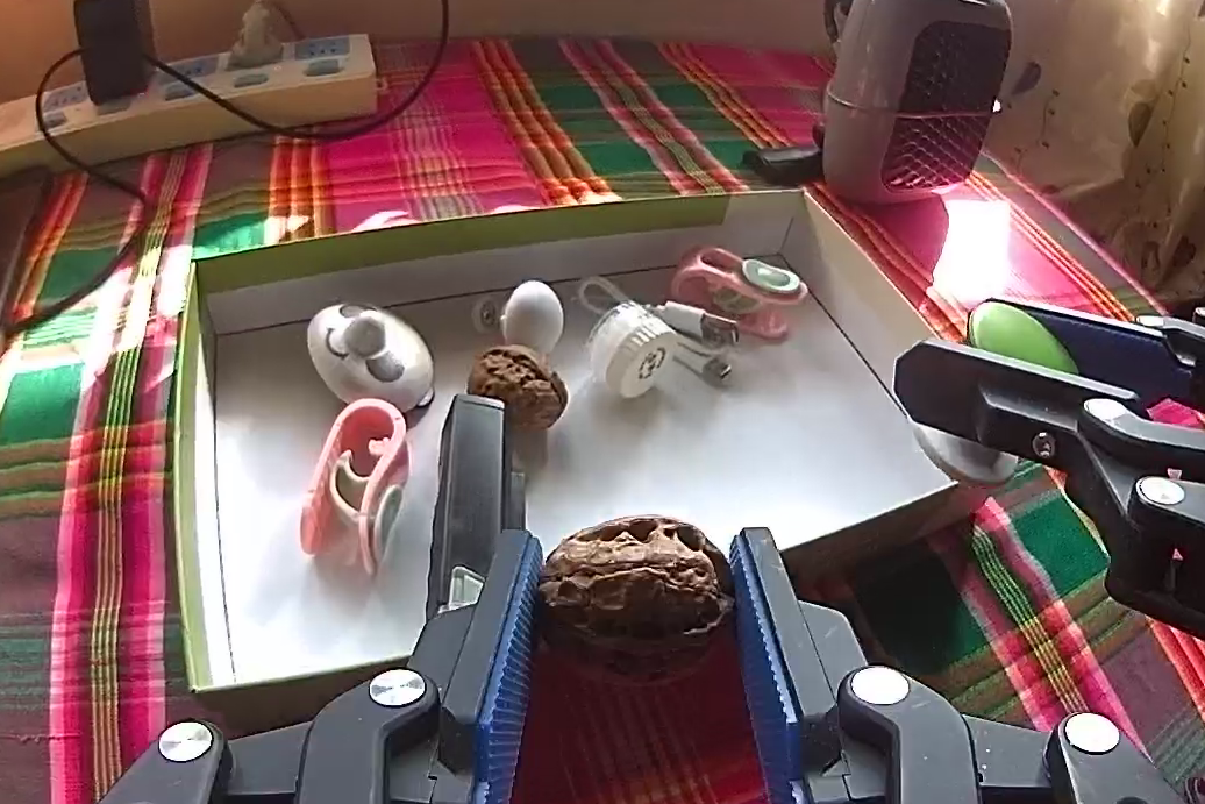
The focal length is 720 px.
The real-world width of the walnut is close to 29 mm.
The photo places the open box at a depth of 179 mm.
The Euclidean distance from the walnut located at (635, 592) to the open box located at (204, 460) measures 144 mm.
